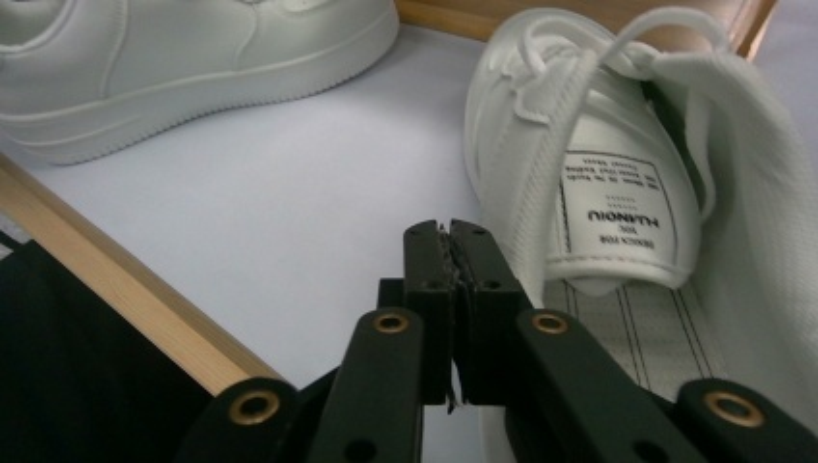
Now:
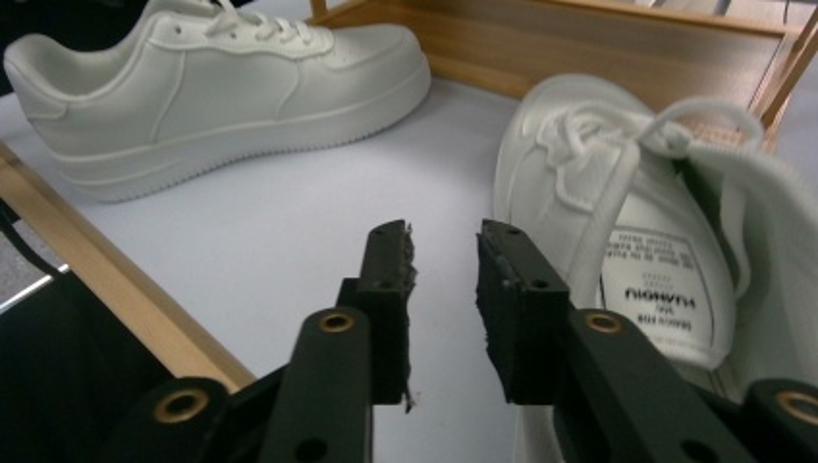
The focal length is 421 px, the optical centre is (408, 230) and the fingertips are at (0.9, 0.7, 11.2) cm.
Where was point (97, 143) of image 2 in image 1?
[41, 99]
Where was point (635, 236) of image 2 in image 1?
[599, 160]
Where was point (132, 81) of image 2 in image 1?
[71, 29]
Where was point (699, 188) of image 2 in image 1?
[667, 112]
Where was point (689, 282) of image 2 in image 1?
[653, 203]
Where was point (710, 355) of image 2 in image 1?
[674, 274]
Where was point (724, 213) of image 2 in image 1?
[688, 130]
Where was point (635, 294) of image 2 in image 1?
[598, 215]
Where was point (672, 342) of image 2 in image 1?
[635, 261]
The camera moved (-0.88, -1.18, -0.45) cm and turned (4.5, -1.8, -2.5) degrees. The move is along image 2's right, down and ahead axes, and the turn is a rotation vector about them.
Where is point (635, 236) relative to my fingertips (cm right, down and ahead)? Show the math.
Match in image 1: (599, 160)
Lens distortion: small
Corrected for the turn = (599, 160) rotated by (-4.5, 1.8, 2.5) degrees = (616, 202)
Parallax in y = 202 - 236 = -34 px
Pixels from centre = 202 - 230 = -28 px
Depth = (focal length * move down - pixels from centre * move ahead) / parallax = (421 * (-1.18) - (-28) * (-0.45)) / (-34) = (-496.78 - 12.6) / (-34) = -509.38 / (-34) = 15.0 cm
Right of the camera = (x - centre x) * depth / focal length = (635 - 408) * 15.0 / 421 = 8.1 cm
Down from the camera = (y - centre y) * depth / focal length = (236 - 230) * 15.0 / 421 = 0.2 cm
From the fingertips = (right, down, depth) - fingertips = (8.1, 0.2, 15.0) - (0.9, 0.7, 11.2) = (7.2, -0.5, 3.8) cm
Would the fingertips close on that exact spot? no
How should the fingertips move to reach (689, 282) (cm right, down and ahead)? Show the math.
Match in image 1: (653, 203)
Lens distortion: small
Corrected for the turn = (653, 203) rotated by (-4.5, 1.8, 2.5) degrees = (671, 247)
Parallax in y = 247 - 282 = -35 px
Pixels from centre = 247 - 230 = 17 px
Depth = (focal length * move down - pixels from centre * move ahead) / parallax = (421 * (-1.18) - 17 * (-0.45)) / (-35) = (-496.78 - (-7.65)) / (-35) = -489.13 / (-35) = 14.0 cm
Right of the camera: about 9.5 cm
Down from the camera: about 1.7 cm
From the fingertips = (right, down, depth) - fingertips = (9.5, 1.7, 14.0) - (0.9, 0.7, 11.2) = (8.6, 1.0, 2.8) cm
Would the fingertips close on that exact spot? no
